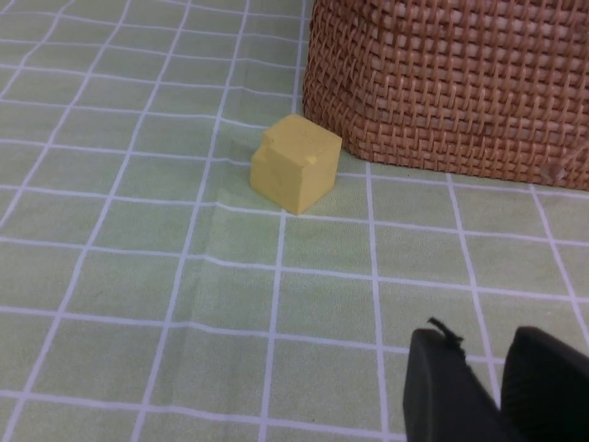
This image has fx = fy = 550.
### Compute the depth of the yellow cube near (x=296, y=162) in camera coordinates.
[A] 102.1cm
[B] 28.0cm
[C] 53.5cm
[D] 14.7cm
[B] 28.0cm

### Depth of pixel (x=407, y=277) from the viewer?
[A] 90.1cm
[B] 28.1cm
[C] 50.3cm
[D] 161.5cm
[B] 28.1cm

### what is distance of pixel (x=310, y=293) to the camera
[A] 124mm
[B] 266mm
[B] 266mm

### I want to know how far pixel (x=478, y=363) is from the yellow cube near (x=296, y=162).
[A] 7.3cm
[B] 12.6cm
[B] 12.6cm

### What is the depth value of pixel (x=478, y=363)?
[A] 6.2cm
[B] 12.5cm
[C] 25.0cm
[C] 25.0cm

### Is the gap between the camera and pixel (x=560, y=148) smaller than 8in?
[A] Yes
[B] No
[B] No

